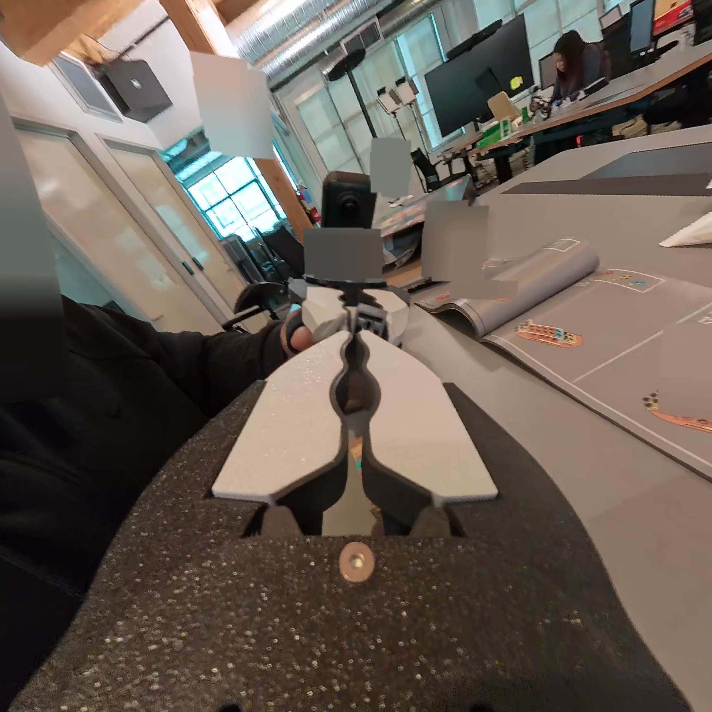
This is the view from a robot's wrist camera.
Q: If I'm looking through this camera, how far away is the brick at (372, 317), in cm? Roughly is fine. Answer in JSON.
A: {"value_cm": 15}
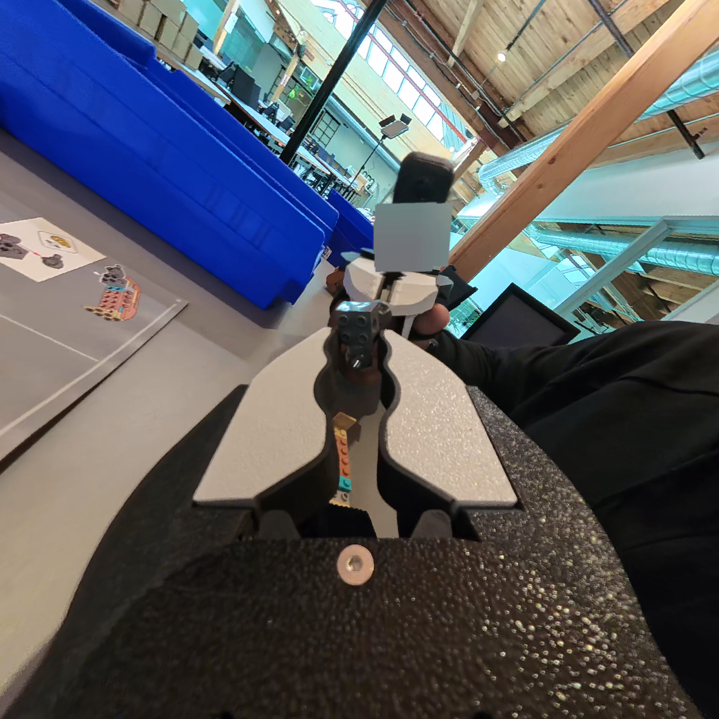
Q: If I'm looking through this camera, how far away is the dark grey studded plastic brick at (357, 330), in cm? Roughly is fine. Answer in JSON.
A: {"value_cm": 13}
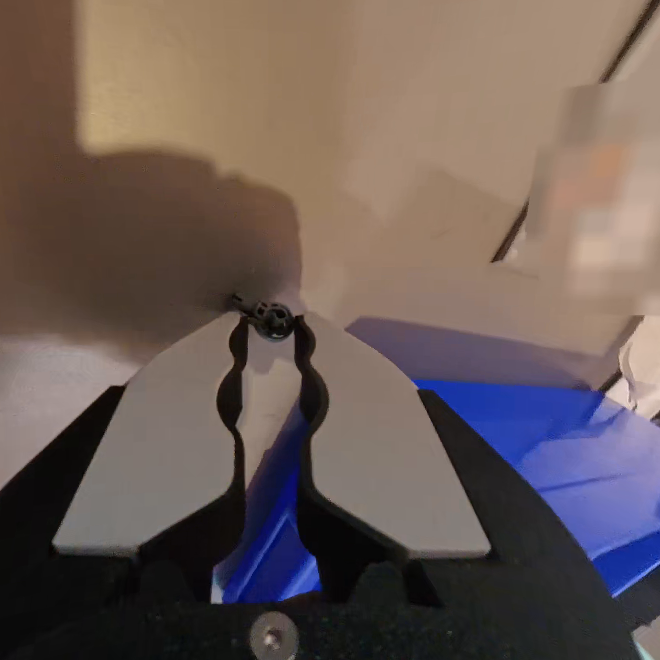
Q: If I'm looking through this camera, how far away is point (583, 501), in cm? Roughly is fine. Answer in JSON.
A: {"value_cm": 17}
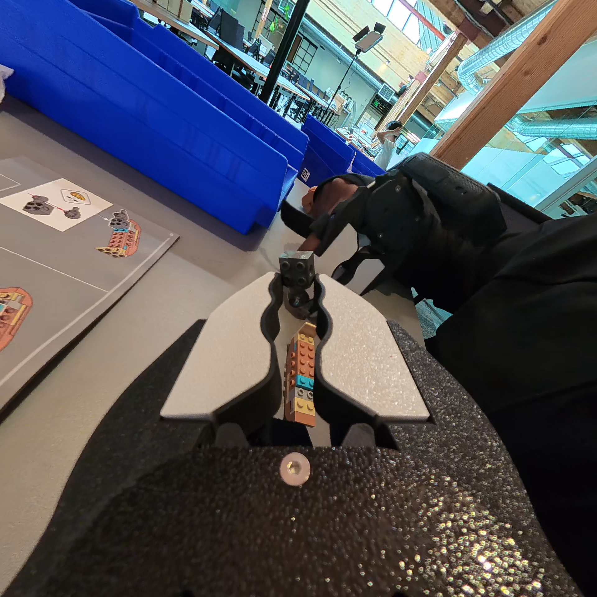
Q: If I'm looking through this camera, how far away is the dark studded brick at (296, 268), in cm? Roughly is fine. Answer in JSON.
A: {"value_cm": 12}
